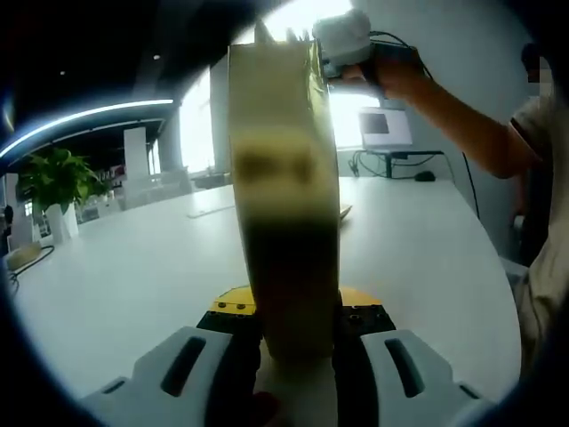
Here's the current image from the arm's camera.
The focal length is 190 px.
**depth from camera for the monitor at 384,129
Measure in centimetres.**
81.3 cm, roughly.

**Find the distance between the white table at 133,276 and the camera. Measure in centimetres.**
Its depth is about 16.6 cm.

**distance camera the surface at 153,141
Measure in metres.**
4.251 m, roughly.

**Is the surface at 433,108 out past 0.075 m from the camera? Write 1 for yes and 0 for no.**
1

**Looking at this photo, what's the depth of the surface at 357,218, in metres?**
0.328 m.

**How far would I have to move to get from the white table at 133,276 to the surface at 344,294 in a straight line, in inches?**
I get 9.5 in.

